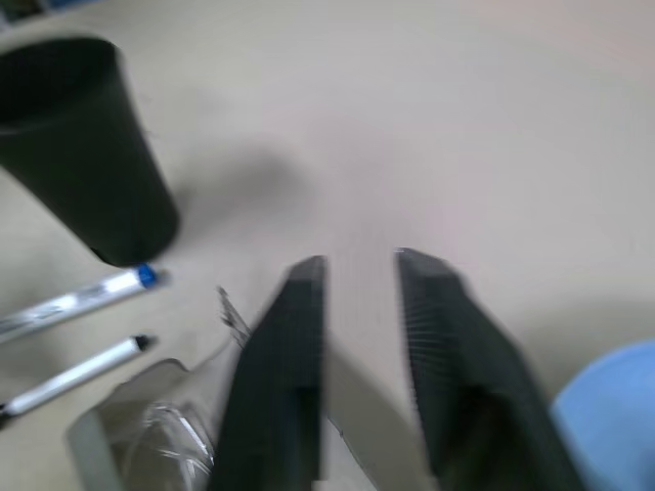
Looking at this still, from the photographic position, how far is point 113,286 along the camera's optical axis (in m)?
0.25

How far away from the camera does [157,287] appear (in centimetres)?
25.4

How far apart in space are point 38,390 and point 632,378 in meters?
0.29

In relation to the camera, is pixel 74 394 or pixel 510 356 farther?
pixel 74 394

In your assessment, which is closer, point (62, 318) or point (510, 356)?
point (510, 356)

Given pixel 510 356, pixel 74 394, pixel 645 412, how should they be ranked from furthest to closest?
pixel 74 394, pixel 645 412, pixel 510 356

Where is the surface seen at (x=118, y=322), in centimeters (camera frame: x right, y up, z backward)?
(-12.3, -4.7, -24.1)

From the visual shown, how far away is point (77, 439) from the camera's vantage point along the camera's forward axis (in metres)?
0.17

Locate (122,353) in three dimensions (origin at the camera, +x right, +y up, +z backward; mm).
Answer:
(-110, -60, -221)

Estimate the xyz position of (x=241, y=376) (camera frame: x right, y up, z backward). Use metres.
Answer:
(-0.013, -0.021, -0.063)

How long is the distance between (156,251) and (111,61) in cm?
11.5

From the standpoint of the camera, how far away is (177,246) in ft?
0.90

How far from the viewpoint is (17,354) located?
0.770ft

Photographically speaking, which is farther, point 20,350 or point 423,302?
point 20,350

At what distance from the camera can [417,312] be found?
0.08m

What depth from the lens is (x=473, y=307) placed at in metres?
0.07

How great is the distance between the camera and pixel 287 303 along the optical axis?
0.08 meters

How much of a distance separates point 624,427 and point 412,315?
153mm

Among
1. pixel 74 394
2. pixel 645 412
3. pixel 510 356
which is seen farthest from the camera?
pixel 74 394

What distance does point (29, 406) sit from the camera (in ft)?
0.69

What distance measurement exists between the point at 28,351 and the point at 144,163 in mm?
131

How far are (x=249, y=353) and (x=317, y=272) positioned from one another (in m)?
0.03
